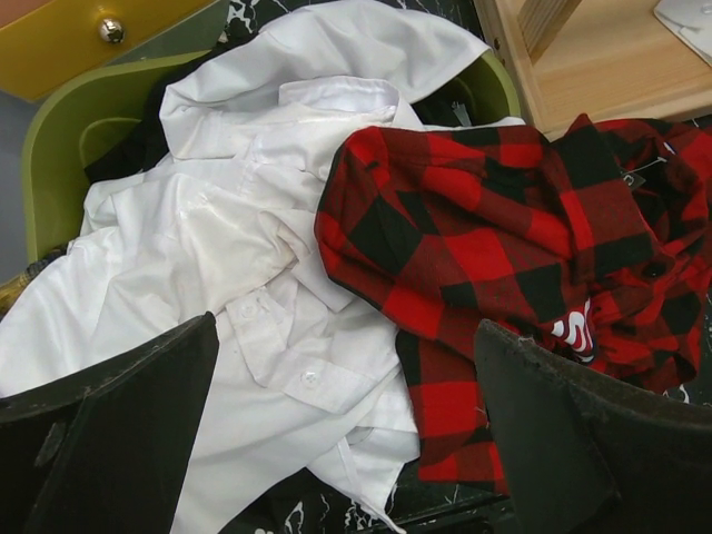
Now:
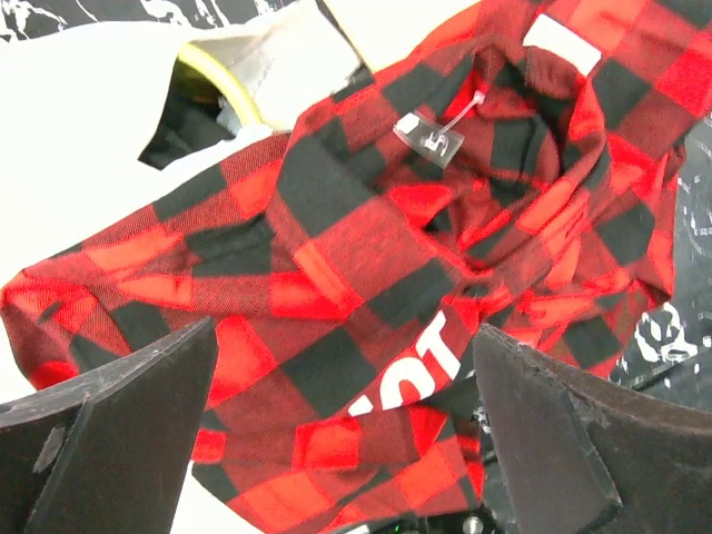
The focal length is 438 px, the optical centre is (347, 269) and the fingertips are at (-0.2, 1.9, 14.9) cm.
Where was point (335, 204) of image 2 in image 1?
[598, 172]
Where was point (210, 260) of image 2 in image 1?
[491, 181]
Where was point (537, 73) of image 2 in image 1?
[670, 170]
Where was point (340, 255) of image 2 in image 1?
[591, 206]
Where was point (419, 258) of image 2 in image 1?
[639, 228]
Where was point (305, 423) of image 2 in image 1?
[529, 319]
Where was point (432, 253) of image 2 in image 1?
[646, 227]
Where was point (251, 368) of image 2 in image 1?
[496, 267]
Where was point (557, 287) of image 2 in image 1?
[640, 326]
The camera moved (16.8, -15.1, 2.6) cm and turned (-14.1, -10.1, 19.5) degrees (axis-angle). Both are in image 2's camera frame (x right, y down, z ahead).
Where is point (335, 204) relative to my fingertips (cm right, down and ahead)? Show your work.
Same point in image 1: (598, 172)
Lens distortion: small
Corrected for the turn = (598, 172) rotated by (14.1, 10.1, -19.5) degrees = (671, -90)
Shift in x = 671 - 335 = 336 px
Pixels from centre = 671 - 347 = 324 px
Depth = (focal length * move right - pixels from centre * move ahead) / shift = (438 * 16.8 - 324 * 2.6) / 336 = (7358.4 - 842.4) / 336 = 6516 / 336 = 19.4 cm
Right of the camera = (x - centre x) * depth / focal length = (335 - 347) * 19.4 / 438 = -0.5 cm
Down from the camera = (y - centre y) * depth / focal length = (204 - 269) * 19.4 / 438 = -2.9 cm
Offset = (right, down, depth) - fingertips = (-0.5, -2.9, 19.4) - (-0.2, 1.9, 14.9) = (-0.3, -4.8, 4.5) cm
Would the fingertips close on that exact spot? no
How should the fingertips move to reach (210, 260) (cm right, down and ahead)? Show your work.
Same point in image 1: (491, 181)
Lens distortion: small
Corrected for the turn = (491, 181) rotated by (14.1, 10.1, -19.5) degrees = (536, -17)
Shift in x = 536 - 210 = 326 px
Pixels from centre = 536 - 347 = 189 px
Depth = (focal length * move right - pixels from centre * move ahead) / shift = (438 * 16.8 - 189 * 2.6) / 326 = (7358.4 - 491.4) / 326 = 6867 / 326 = 21.1 cm
Right of the camera = (x - centre x) * depth / focal length = (210 - 347) * 21.1 / 438 = -6.6 cm
Down from the camera = (y - centre y) * depth / focal length = (260 - 269) * 21.1 / 438 = -0.4 cm
Offset = (right, down, depth) - fingertips = (-6.6, -0.4, 21.1) - (-0.2, 1.9, 14.9) = (-6.4, -2.3, 6.2) cm
Would the fingertips close on that exact spot? no
